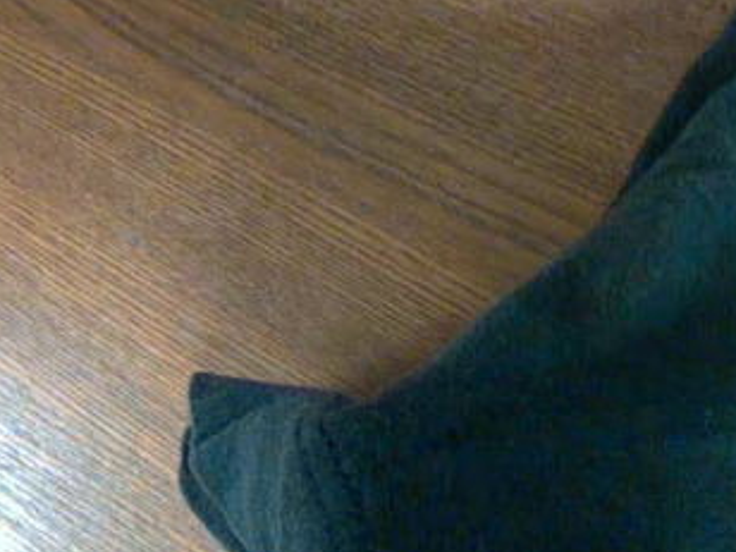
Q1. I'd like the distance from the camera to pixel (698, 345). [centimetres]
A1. Pixel (698, 345) has a depth from the camera of 21.4 cm.

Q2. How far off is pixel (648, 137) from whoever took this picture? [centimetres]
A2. The depth of pixel (648, 137) is 22.4 cm.

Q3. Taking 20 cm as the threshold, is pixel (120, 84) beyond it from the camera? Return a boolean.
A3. true

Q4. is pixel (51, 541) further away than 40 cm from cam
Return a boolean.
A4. false

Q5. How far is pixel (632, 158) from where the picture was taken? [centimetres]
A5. Relative to the camera, pixel (632, 158) sits at a depth of 22.3 cm.

